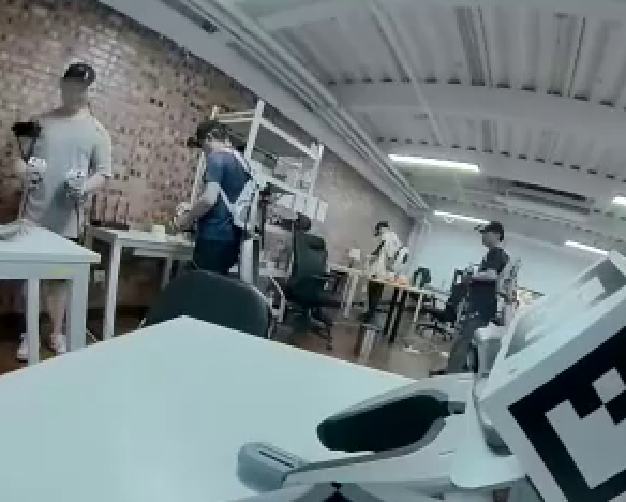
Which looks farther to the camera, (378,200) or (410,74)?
(378,200)

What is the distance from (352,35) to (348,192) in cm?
251.1

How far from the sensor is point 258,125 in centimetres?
267.4

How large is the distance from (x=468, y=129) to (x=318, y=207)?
2.33 meters

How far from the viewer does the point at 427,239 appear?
5436 millimetres

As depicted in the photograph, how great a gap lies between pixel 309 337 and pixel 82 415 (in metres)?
3.19

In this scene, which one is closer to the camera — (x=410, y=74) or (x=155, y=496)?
(x=155, y=496)

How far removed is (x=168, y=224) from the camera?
9.181ft

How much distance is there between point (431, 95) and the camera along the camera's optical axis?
3343mm

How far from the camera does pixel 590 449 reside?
0.08m

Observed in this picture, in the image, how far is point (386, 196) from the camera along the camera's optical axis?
5.87 m

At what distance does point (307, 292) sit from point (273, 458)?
3.03 meters

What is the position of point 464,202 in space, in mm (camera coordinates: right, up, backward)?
(2414, 857, -5037)

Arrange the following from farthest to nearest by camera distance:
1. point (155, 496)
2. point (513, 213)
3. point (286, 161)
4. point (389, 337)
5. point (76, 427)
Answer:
point (513, 213) → point (389, 337) → point (286, 161) → point (76, 427) → point (155, 496)

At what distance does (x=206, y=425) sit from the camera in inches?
9.13

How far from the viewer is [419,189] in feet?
17.07

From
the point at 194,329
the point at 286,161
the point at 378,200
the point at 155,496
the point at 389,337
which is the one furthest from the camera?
the point at 378,200

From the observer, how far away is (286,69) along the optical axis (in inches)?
125.60

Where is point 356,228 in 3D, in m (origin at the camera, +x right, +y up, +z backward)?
(0.736, 0.393, -5.543)

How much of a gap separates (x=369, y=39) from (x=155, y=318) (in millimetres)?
3237

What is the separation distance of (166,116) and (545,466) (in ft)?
10.34

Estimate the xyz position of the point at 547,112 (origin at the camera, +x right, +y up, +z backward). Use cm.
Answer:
(218.8, 145.2, -269.8)

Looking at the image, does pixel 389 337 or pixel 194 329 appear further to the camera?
pixel 389 337
